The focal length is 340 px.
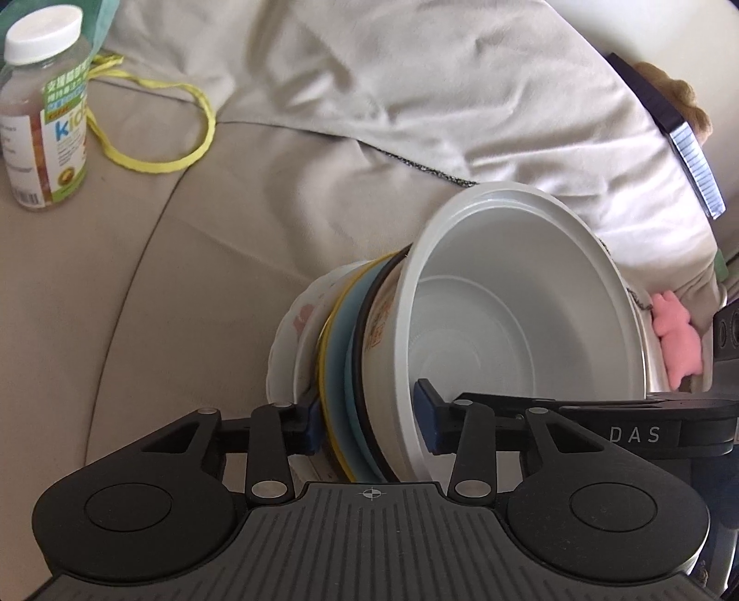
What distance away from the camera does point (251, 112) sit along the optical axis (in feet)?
1.139

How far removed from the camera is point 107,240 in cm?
21.1

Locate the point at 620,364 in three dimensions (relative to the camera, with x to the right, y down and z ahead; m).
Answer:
(0.122, 0.030, 0.136)

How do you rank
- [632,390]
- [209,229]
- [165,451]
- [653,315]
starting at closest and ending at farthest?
[165,451], [632,390], [209,229], [653,315]

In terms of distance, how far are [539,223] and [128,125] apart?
37.7 cm

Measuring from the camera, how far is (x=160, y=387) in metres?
0.191

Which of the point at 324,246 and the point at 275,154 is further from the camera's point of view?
the point at 275,154

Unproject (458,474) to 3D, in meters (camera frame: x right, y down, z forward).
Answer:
(0.018, 0.035, 0.064)

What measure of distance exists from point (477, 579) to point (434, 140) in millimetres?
454

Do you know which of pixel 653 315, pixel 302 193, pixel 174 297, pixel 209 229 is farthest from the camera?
pixel 653 315

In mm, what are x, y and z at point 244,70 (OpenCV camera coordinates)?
(-161, -293, 341)

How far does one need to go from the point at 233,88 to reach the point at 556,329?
0.438m

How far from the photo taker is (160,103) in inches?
11.36

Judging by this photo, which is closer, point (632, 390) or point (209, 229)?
point (632, 390)

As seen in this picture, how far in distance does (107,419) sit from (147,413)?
3.0cm

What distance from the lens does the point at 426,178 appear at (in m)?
0.399

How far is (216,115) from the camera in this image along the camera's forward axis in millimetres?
332

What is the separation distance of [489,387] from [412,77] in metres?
0.358

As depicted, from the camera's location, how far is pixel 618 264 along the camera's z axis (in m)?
0.619

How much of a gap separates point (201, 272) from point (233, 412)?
10.8 cm

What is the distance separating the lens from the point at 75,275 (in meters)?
0.186

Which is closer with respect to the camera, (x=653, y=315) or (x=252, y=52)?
(x=252, y=52)

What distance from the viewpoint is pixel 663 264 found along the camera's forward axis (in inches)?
23.93
